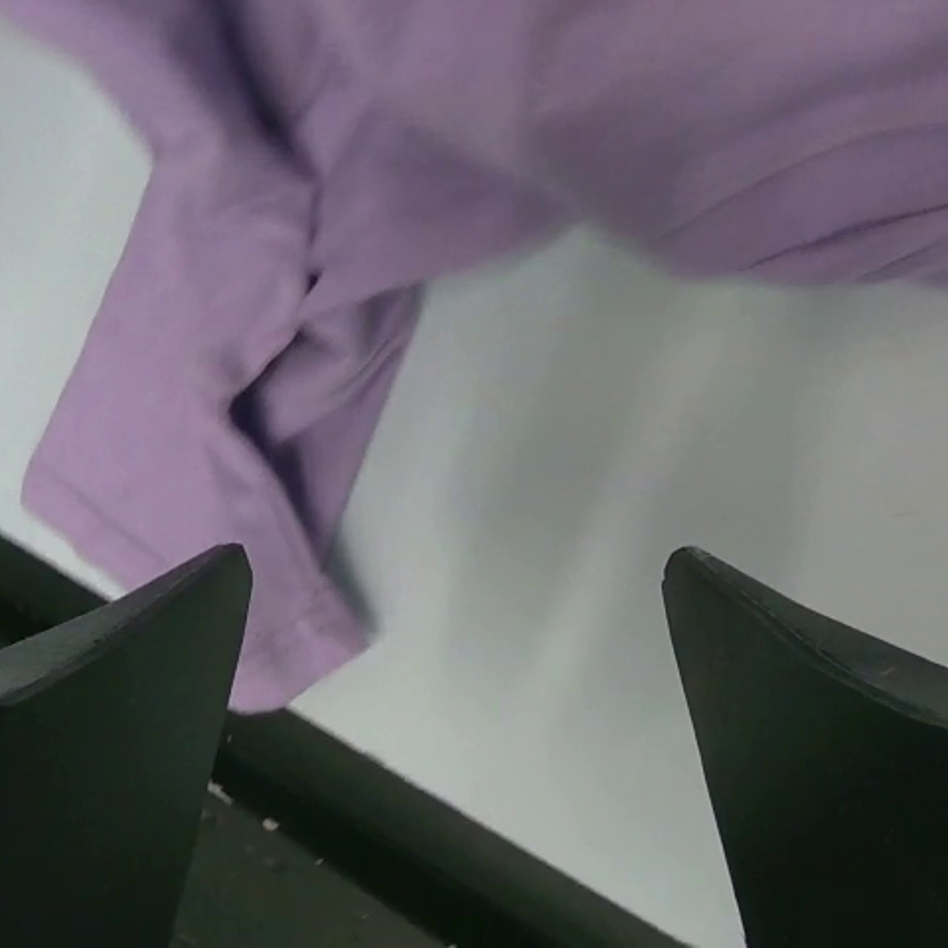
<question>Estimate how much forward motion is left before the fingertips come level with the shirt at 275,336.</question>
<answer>About 118 mm.</answer>
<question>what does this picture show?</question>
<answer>a rumpled purple garment lies on a pale surface, with two dark gripper fingers in the foreground.</answer>
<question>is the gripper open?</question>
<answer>yes, it's open</answer>
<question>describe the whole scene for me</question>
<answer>a creased piece of purple clothing runs across the top of a whitish surface, with what looks like a sleeve hanging down on the left and reaching the surface's edge. two dark gripper fingers come in from the bottom left and bottom right. past the edge, at the bottom, there's a dark area with a few small light specks.</answer>
